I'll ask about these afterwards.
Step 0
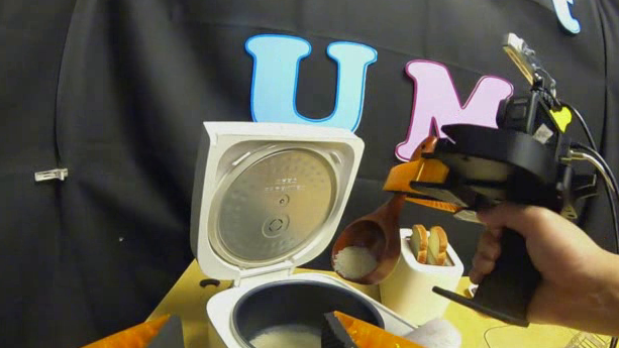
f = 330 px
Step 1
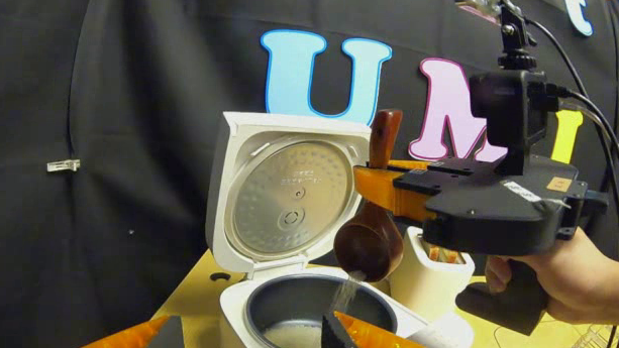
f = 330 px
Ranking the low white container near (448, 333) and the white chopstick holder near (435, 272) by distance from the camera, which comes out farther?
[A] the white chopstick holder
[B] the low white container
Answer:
[A] the white chopstick holder
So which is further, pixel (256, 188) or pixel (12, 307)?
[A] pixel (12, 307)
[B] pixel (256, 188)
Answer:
[A] pixel (12, 307)
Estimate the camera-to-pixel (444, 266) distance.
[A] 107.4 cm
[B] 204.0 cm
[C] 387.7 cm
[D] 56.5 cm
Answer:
[D] 56.5 cm
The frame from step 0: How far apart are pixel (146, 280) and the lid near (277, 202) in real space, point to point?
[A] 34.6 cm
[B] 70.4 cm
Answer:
[B] 70.4 cm
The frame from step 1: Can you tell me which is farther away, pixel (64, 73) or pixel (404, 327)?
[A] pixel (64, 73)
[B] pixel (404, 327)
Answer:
[A] pixel (64, 73)
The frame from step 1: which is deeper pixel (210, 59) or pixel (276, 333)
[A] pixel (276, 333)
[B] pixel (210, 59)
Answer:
[B] pixel (210, 59)
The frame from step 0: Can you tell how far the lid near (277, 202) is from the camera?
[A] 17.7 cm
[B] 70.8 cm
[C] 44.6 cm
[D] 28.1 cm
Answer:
[C] 44.6 cm
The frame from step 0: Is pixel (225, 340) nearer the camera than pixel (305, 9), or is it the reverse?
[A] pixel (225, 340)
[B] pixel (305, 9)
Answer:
[A] pixel (225, 340)
